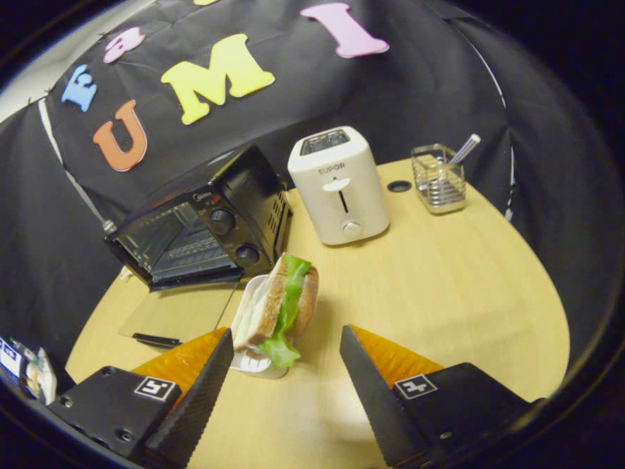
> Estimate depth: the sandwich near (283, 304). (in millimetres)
179
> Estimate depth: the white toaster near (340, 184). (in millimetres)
305
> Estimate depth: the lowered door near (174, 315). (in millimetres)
364
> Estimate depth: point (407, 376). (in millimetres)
78
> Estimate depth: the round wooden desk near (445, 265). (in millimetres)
280
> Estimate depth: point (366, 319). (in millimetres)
260
